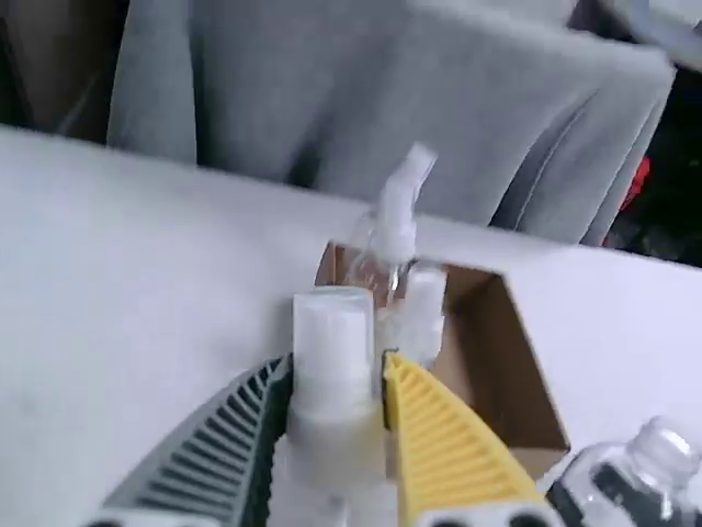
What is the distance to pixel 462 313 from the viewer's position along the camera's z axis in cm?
41.7

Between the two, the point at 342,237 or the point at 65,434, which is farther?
the point at 342,237

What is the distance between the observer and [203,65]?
0.405m

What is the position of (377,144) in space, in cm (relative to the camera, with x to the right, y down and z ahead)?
(2.3, -11.1, 45.8)

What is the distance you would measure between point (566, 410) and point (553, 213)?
23.3 centimetres

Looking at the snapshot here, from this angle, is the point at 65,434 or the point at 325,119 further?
the point at 325,119

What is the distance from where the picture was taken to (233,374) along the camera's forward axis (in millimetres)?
325

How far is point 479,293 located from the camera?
16.39 inches

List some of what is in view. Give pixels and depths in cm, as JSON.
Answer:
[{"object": "box", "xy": [505, 351], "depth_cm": 37.0}]

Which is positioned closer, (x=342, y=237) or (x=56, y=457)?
(x=56, y=457)

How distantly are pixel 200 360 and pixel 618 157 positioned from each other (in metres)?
0.430

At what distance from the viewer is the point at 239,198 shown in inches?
17.35

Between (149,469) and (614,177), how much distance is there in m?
0.539

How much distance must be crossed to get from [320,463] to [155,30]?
1.198 feet

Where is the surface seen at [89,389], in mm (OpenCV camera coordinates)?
(-156, 74, 295)

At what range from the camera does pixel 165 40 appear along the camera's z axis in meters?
0.376

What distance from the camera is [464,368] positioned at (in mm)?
379

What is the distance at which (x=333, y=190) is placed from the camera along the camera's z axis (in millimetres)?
493
